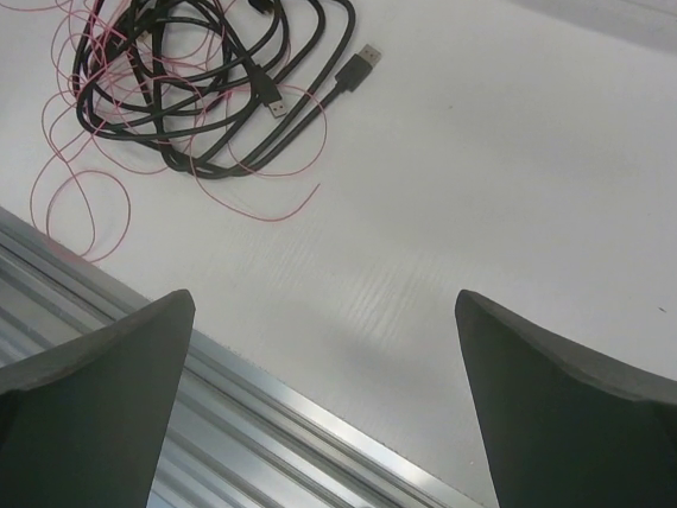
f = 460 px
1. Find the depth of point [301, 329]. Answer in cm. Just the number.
37.1
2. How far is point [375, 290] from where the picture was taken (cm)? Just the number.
36.5
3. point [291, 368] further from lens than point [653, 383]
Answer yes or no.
Yes.
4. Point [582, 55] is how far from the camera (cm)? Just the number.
36.5
